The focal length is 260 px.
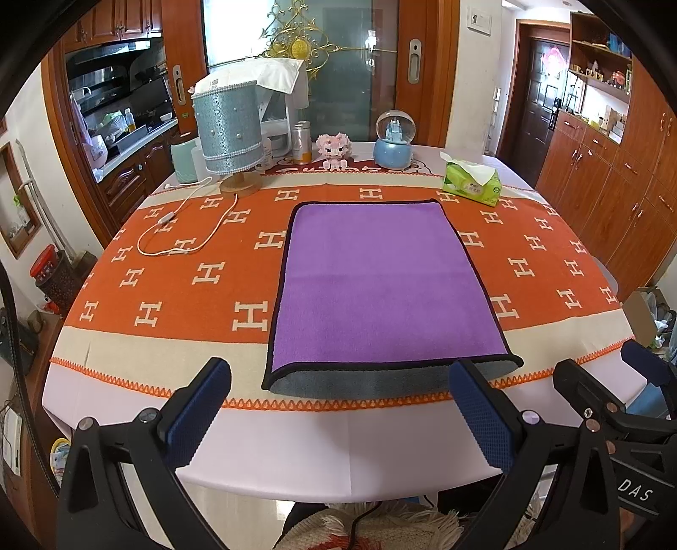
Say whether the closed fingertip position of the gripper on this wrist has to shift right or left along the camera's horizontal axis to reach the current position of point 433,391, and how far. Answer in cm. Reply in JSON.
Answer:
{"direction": "right", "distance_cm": 10.4}

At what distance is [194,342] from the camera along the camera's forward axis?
0.290 m

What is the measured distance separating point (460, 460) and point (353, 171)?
60.9 centimetres

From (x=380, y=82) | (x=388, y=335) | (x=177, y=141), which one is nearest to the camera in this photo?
(x=388, y=335)

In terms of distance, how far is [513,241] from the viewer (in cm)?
42.0

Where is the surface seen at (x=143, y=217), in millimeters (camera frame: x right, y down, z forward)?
(-477, -171, 497)

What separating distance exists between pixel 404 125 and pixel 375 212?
0.290 m

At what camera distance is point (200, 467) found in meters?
0.193

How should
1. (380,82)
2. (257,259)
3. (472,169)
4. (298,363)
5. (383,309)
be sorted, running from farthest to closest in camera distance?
(380,82)
(472,169)
(257,259)
(383,309)
(298,363)

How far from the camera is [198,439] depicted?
0.073m

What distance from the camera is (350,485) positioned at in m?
0.192

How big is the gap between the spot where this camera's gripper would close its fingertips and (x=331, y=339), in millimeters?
163

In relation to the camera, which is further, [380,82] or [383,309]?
[380,82]

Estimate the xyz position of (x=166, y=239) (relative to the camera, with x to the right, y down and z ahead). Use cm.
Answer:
(-33.6, -9.3, 42.9)

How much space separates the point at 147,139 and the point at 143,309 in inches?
66.29

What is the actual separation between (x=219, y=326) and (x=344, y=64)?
0.812m

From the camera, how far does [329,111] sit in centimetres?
72.7

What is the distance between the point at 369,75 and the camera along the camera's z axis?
62.1 cm

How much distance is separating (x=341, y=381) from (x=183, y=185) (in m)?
0.656

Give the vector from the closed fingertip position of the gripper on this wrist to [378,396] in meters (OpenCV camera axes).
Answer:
(0.042, 0.077, 0.118)

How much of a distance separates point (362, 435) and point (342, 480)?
0.052 m

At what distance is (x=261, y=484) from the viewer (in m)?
0.190

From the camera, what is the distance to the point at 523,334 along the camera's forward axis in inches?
11.41

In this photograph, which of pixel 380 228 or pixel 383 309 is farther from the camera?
pixel 380 228

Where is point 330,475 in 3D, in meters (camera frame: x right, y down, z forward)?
(-0.006, 0.178, 0.199)

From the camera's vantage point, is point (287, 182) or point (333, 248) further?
point (287, 182)

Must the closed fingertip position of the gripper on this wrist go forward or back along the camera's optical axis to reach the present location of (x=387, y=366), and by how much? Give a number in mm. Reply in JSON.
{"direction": "forward", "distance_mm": 118}
